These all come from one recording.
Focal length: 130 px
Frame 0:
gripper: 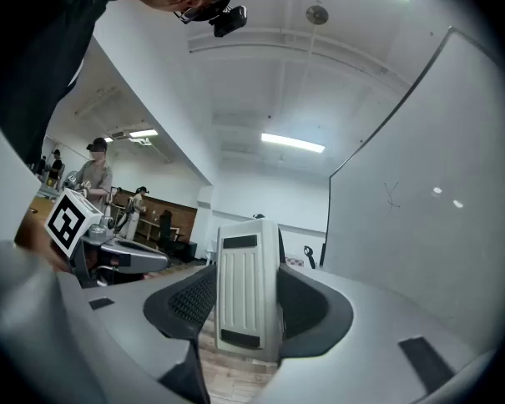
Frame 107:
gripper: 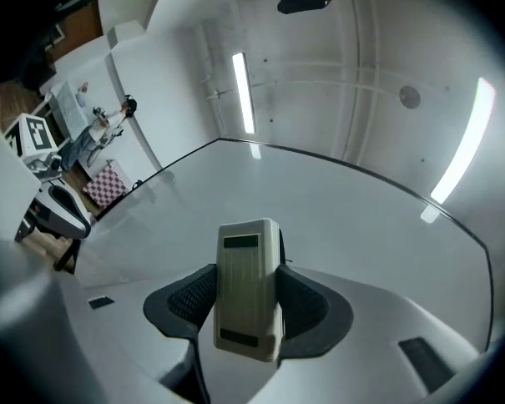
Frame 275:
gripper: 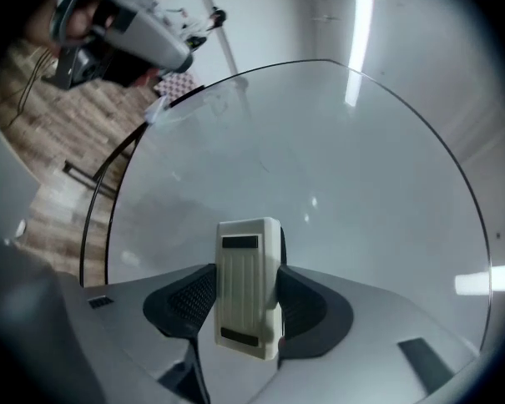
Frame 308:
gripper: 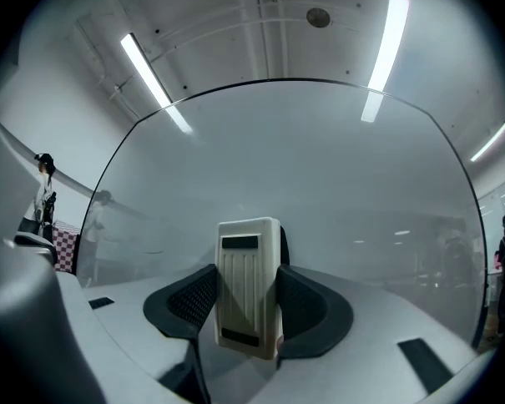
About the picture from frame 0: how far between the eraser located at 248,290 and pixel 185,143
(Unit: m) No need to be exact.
2.6

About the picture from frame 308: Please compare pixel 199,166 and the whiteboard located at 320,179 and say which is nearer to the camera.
whiteboard located at 320,179

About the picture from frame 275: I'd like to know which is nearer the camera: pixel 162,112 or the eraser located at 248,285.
eraser located at 248,285

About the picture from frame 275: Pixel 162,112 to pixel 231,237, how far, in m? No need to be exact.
0.7

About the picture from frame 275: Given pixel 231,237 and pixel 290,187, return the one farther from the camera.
pixel 290,187

